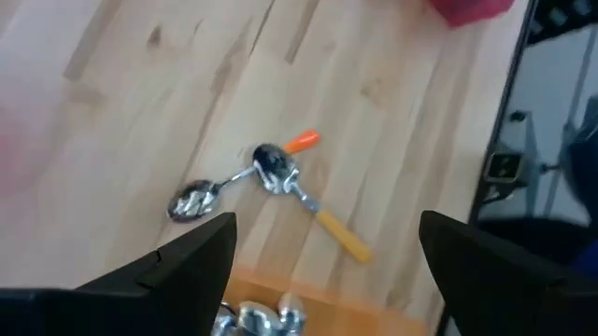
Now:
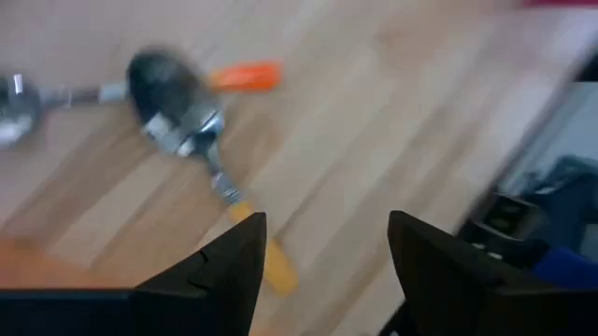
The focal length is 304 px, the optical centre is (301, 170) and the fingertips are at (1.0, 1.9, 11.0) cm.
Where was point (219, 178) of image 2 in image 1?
[305, 200]
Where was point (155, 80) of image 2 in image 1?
[274, 158]
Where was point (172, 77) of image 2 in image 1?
[279, 153]
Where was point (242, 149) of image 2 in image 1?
[311, 181]
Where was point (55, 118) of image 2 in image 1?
[222, 194]
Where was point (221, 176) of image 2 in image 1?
[305, 199]
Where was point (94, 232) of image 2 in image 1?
[252, 249]
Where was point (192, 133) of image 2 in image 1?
[288, 180]
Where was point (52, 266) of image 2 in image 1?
[238, 271]
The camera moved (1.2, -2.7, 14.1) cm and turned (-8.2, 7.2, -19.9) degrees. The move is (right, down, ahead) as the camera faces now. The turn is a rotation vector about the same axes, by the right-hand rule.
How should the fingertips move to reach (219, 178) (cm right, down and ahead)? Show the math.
Match in image 1: (305, 200)
Lens distortion: small
Corrected for the turn = (305, 200) rotated by (8.2, -7.2, 19.9) degrees = (264, 150)
Disparity in x = 264 - 219 = 45 px
Pixels from centre = 264 - 301 = -37 px
Depth = (focal length * move right - pixels from centre * move ahead) / disparity = (304 * 1.2 - (-37) * 14.1) / 45 = (364.8 - (-521.7)) / 45 = 886.5 / 45 = 19.7 cm
Right of the camera = (x - centre x) * depth / focal length = (219 - 301) * 19.7 / 304 = -5.3 cm
Down from the camera = (y - centre y) * depth / focal length = (178 - 170) * 19.7 / 304 = 0.5 cm
Offset = (right, down, depth) - fingertips = (-5.3, 0.5, 19.7) - (1.0, 1.9, 11.0) = (-6.3, -1.4, 8.7) cm
If I closed now, would that point be between the fingertips? no
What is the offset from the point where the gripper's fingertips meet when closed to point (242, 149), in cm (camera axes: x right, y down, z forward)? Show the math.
Match in image 1: (311, 181)
Lens distortion: small
Corrected for the turn = (311, 181) rotated by (8.2, -7.2, 19.9) degrees = (277, 134)
Disparity in x = 277 - 242 = 35 px
Pixels from centre = 277 - 301 = -24 px
Depth = (focal length * move right - pixels from centre * move ahead) / disparity = (304 * 1.2 - (-24) * 14.1) / 35 = (364.8 - (-338.4)) / 35 = 703.2 / 35 = 20.1 cm
Right of the camera = (x - centre x) * depth / focal length = (242 - 301) * 20.1 / 304 = -3.9 cm
Down from the camera = (y - centre y) * depth / focal length = (149 - 170) * 20.1 / 304 = -1.4 cm
Offset = (right, down, depth) - fingertips = (-3.9, -1.4, 20.1) - (1.0, 1.9, 11.0) = (-4.9, -3.3, 9.1) cm
If I closed now, would that point be between the fingertips? no
